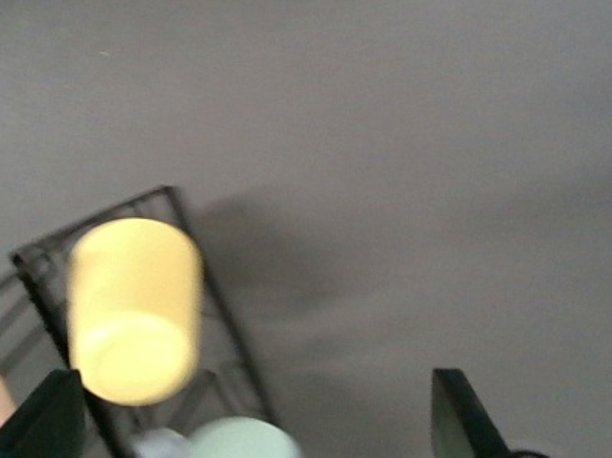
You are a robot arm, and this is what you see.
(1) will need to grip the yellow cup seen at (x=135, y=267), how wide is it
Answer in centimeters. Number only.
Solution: 6.6
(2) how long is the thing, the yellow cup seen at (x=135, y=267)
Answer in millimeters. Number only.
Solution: 105
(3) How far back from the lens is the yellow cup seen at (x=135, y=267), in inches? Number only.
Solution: 12.4
